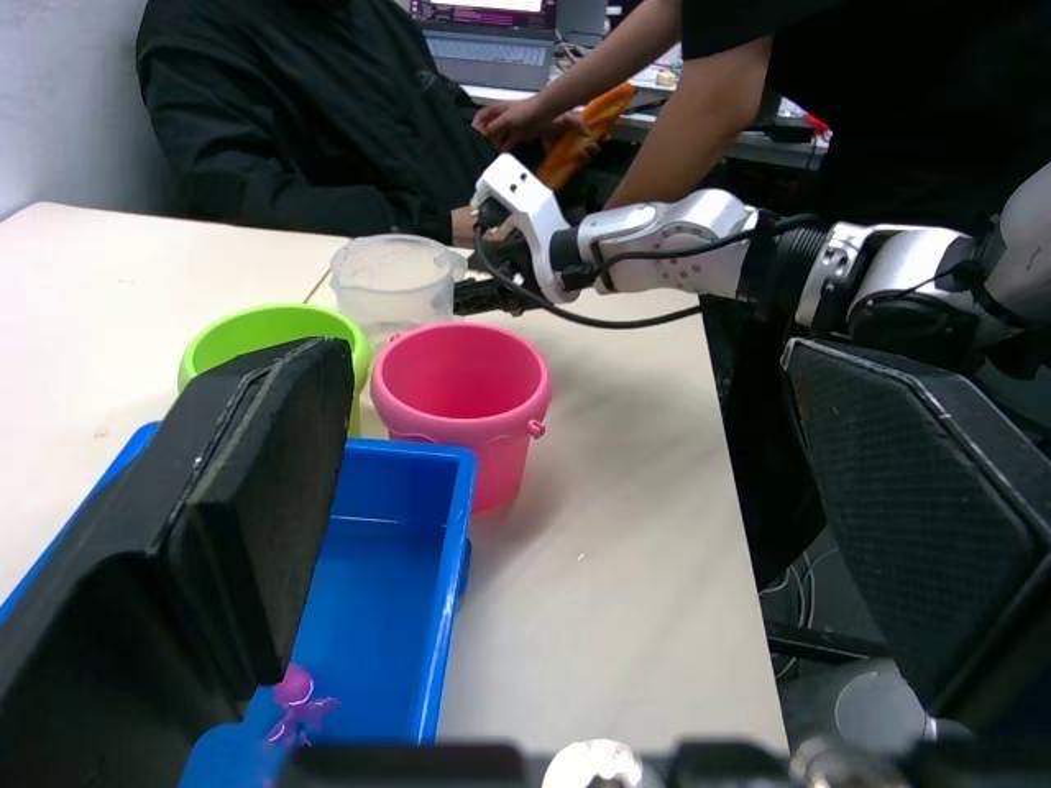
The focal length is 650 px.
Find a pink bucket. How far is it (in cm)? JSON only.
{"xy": [454, 384], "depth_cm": 44.9}
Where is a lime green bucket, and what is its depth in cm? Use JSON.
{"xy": [265, 327], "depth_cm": 43.2}
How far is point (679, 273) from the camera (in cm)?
43.3
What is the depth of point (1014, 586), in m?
0.058
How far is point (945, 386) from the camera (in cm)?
7.2
